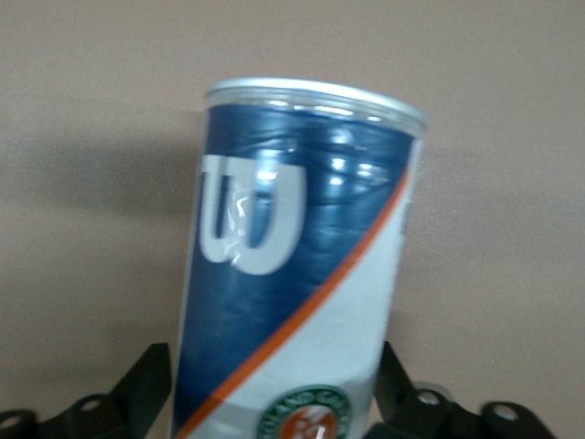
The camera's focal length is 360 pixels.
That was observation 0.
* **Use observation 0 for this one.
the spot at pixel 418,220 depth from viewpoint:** 0.165 meters
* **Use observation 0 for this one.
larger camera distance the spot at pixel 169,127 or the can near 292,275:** The spot at pixel 169,127
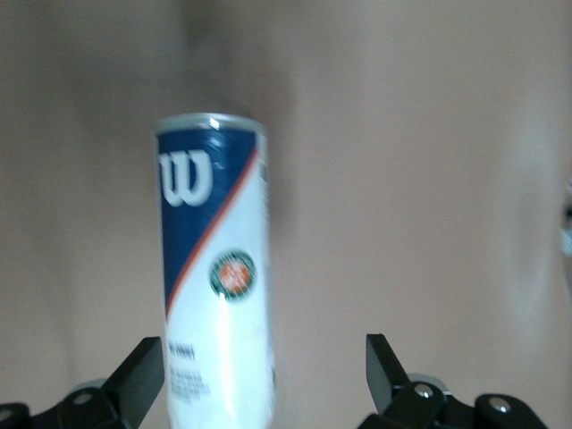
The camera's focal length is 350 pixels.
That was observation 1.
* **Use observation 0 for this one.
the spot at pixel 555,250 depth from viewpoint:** 0.170 meters
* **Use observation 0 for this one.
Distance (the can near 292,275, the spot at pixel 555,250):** 0.149 meters
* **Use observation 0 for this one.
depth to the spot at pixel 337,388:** 0.100 meters
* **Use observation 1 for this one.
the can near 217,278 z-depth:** 0.184 meters
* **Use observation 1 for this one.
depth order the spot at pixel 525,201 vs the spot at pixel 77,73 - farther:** The spot at pixel 525,201
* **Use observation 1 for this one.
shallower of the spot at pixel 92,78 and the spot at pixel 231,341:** The spot at pixel 231,341
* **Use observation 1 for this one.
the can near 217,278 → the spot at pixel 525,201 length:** 0.308 meters
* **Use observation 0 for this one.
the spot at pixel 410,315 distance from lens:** 0.170 meters
